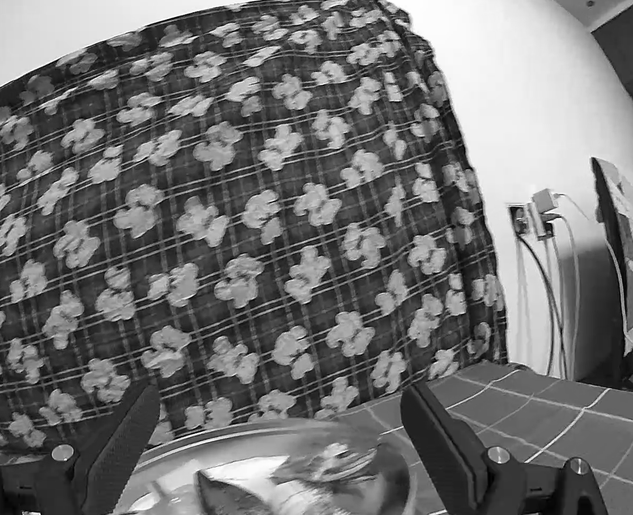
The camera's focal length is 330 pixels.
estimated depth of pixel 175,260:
43.9 cm
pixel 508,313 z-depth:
62.5 cm
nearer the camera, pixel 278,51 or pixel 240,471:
pixel 240,471
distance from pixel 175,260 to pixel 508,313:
66.9 cm
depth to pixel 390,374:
52.0 cm
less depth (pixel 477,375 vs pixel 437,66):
pixel 477,375
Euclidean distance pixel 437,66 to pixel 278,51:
33.5 cm
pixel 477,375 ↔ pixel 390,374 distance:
15.9 cm
